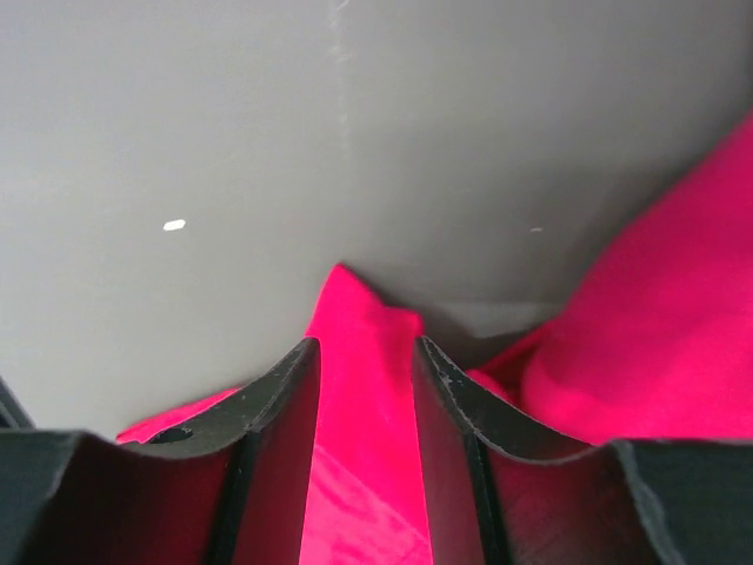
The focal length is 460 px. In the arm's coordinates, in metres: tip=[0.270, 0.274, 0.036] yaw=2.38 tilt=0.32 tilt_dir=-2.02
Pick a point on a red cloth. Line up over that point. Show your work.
Red cloth: at (647, 353)
Going straight down, the gripper lands at: (369, 322)
Offset right in the picture ≈ 0.076 m
Offset up in the picture ≈ 0.019 m (measured parallel to the ground, though from here the point appears below the landing spot)
Picture right, in the arm's axes = (cos(yaw), sin(yaw)) = (cos(2.38), sin(2.38)) = (-0.724, 0.690)
Picture up, in the arm's axes = (-sin(yaw), cos(yaw)) = (-0.690, -0.724)
Move = offset right × picture right + offset up × picture up = 0.076 × (-0.724, 0.690) + 0.019 × (-0.690, -0.724) = (-0.068, 0.039) m
Target = tip + move = (0.270, 0.274) + (-0.068, 0.039) = (0.202, 0.313) m
Length of the move = √((-0.068)² + 0.039²) = 0.078 m
Lined up to begin with (within 0.02 m)? 0.078 ≥ 0.02, so no
